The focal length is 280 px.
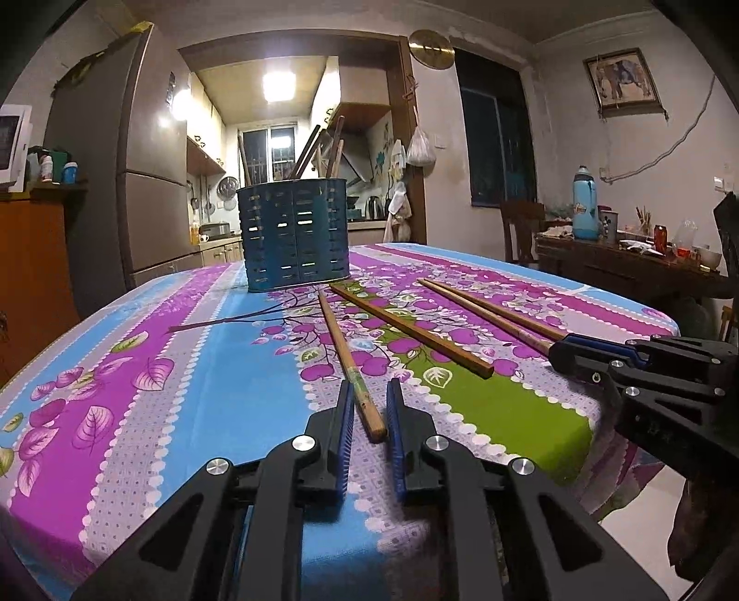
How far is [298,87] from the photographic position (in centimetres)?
216.1

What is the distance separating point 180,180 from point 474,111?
1931mm

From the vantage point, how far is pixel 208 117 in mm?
1954

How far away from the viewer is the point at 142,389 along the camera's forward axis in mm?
139

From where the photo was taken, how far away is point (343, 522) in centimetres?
7.1

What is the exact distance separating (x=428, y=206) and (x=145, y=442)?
67.84 inches

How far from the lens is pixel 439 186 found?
1580mm

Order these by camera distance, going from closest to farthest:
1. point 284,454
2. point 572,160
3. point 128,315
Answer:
point 284,454, point 128,315, point 572,160

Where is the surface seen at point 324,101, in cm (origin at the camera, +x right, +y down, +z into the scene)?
(-38.8, -187.3, 197.2)

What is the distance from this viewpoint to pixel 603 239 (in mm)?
864

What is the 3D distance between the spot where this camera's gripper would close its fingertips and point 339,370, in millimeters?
37

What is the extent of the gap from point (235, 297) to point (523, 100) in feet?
9.02

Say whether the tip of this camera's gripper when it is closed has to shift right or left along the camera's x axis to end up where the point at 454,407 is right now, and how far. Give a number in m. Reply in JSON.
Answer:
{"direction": "right", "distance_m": 0.041}

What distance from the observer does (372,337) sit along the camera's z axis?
205 millimetres

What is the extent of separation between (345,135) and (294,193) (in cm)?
230.2

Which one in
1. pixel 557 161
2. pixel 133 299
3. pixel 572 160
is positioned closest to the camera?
pixel 133 299

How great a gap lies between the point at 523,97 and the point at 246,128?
127.34 inches

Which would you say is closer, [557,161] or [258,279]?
[258,279]

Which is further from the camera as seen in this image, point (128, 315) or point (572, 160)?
point (572, 160)

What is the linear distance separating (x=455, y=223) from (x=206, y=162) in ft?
8.28

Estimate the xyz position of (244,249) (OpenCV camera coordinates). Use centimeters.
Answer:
(-16.6, -8.7, 34.9)

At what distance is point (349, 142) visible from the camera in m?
2.17

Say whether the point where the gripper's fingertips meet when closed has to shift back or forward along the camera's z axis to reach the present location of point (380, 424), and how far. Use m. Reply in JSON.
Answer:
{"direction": "back", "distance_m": 0.019}

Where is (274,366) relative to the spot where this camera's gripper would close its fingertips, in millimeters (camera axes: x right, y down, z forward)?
(-59, -2, 40)

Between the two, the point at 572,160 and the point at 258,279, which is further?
the point at 572,160

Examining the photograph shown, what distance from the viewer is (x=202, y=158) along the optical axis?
210.8 cm

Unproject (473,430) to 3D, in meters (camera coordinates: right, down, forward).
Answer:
(0.044, 0.049, 0.108)
